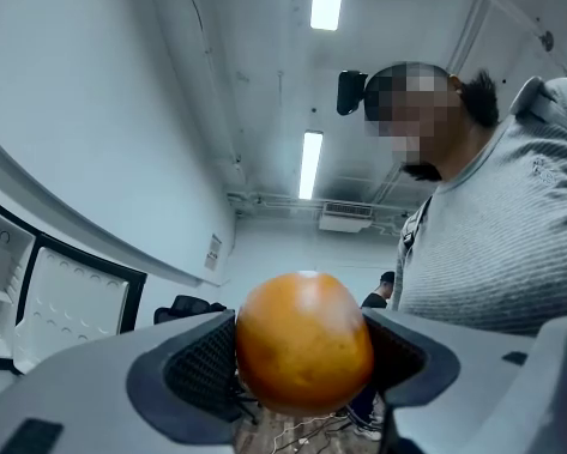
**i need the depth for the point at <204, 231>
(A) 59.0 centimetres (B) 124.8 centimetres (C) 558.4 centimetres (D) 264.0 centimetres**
D

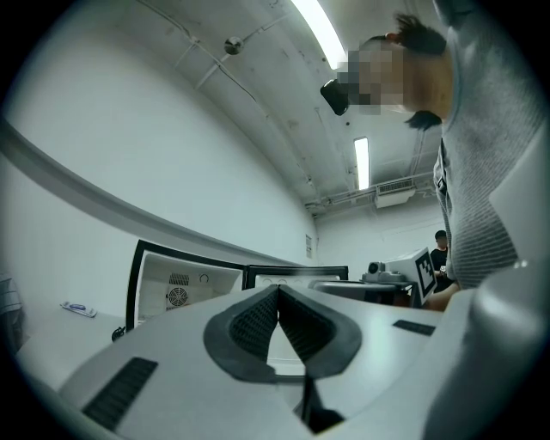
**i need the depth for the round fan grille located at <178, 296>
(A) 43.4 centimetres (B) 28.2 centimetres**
A

